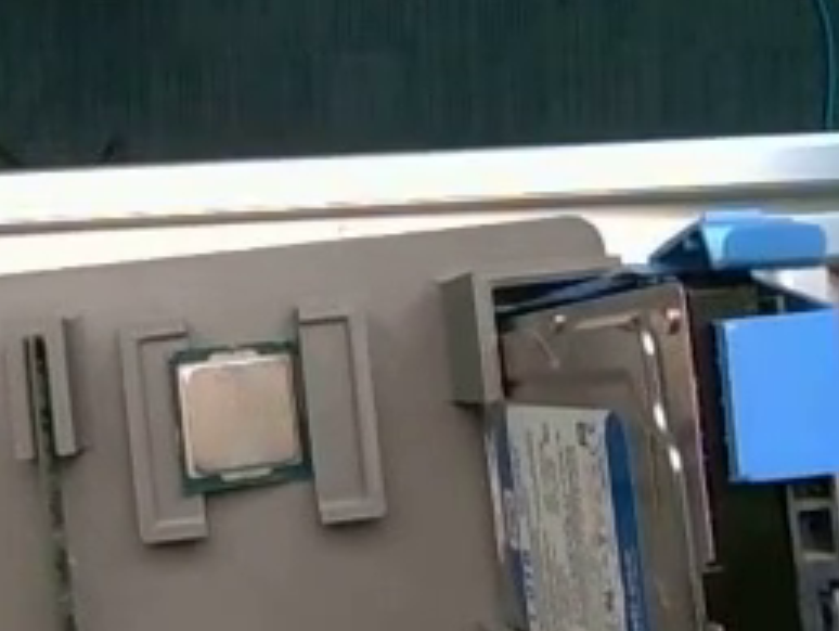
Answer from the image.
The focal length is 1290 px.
1. Would you mind estimating how wide the processor chip at (242, 401) is, in cm?
It's about 3.2 cm across.
2. The processor chip at (242, 401) to the grey parts tray at (284, 629), how far, in cm?
They're about 6.4 cm apart.
